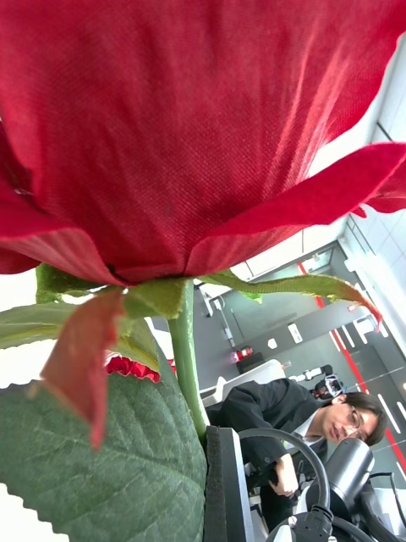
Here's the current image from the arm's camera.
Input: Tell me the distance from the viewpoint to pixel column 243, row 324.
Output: 5409mm
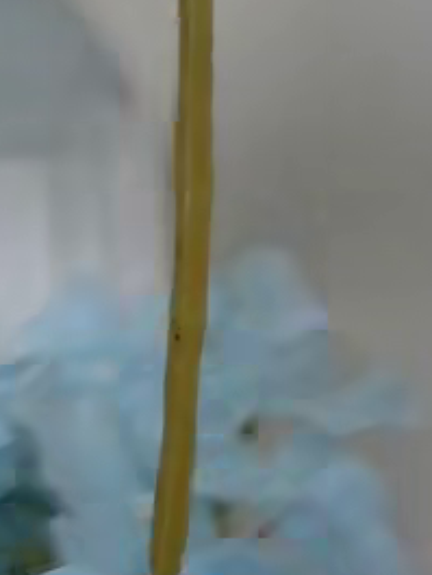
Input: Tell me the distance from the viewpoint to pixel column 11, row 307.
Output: 271mm
